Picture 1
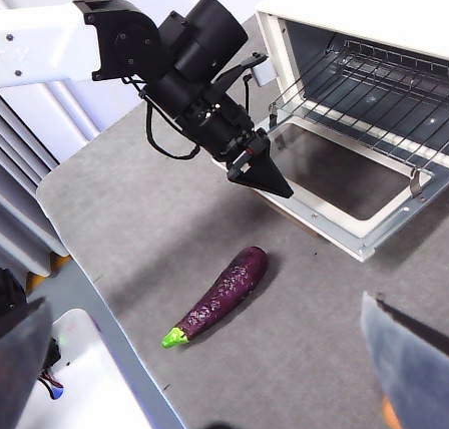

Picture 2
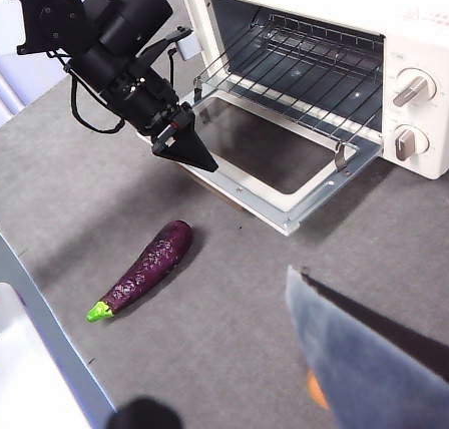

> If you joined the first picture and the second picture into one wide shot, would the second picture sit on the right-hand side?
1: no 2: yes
2
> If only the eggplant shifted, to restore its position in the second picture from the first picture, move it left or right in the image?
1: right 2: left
2
